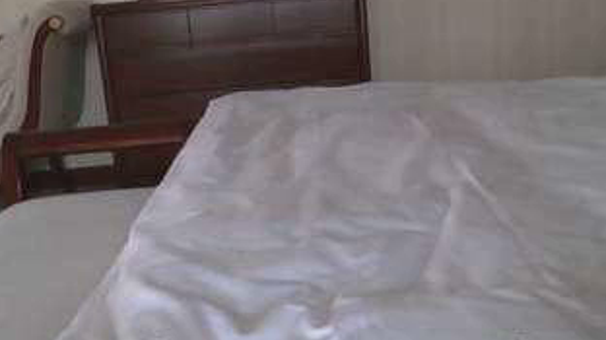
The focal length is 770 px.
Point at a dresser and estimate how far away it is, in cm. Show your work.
Location: (175, 51)
Endpoints: (102, 63), (365, 38)
Span in the image = sqrt((365 - 102)^2 + (63 - 38)^2) = 264 px
Actual span: about 112.9 cm
Distance = focal length * actual span / span in the image = 770 * 112.9 / 264 = 329.3 cm
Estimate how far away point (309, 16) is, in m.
3.272
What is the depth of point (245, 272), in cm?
68.8
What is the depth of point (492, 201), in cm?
83.6
